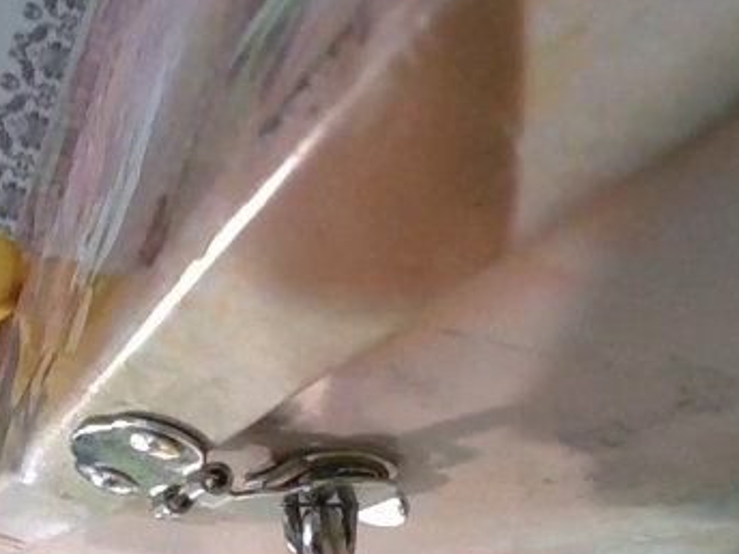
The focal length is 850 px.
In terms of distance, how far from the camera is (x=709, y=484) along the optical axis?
9.4 centimetres

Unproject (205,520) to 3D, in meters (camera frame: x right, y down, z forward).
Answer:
(-0.024, 0.036, 0.120)

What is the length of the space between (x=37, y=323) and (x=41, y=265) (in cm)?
2.2

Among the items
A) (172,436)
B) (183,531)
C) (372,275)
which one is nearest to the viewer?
(372,275)

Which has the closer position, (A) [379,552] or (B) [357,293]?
(B) [357,293]

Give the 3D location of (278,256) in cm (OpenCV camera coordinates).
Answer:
(-0.6, -0.1, 5.4)

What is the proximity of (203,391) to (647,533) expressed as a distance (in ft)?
0.233

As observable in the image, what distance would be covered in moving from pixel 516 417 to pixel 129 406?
0.036m

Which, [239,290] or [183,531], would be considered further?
[183,531]

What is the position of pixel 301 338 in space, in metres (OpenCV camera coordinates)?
(-0.005, 0.005, 0.064)

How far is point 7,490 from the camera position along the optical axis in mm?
108

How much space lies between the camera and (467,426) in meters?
0.081

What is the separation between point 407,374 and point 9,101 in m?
0.681

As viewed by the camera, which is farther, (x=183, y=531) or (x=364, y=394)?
(x=183, y=531)

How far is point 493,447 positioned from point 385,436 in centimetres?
1.1

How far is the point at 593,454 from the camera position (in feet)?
0.281

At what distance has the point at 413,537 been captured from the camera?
0.410ft

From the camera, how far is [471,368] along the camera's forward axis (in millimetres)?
69

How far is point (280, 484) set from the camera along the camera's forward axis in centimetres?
9.3

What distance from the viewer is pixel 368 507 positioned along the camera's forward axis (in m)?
0.100

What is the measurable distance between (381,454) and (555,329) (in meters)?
0.034

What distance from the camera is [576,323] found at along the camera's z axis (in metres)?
0.061

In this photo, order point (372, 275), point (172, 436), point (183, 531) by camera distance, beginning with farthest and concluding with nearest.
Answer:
point (183, 531) > point (172, 436) > point (372, 275)
